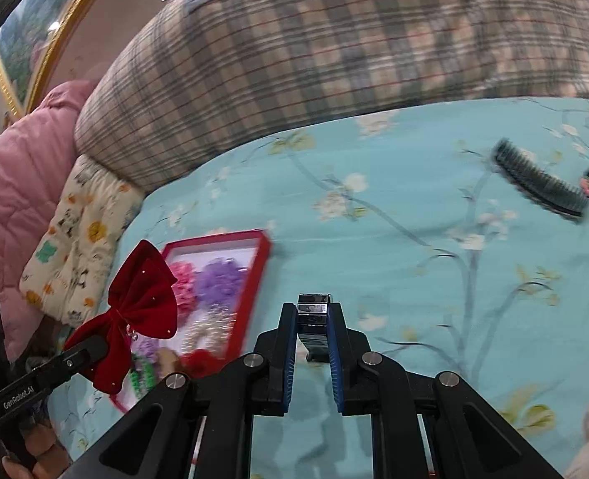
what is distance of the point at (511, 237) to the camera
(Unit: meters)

Approximately 0.180 meters.

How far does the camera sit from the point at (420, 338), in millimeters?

The point at (420, 338) sits about 188 millimeters away.

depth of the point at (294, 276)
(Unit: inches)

The point at (294, 276) sits about 11.6 inches away.

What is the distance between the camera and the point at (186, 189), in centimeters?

50.2 centimeters, roughly.

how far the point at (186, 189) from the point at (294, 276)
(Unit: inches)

About 13.5 inches, straight-line.

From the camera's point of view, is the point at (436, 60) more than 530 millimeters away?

no

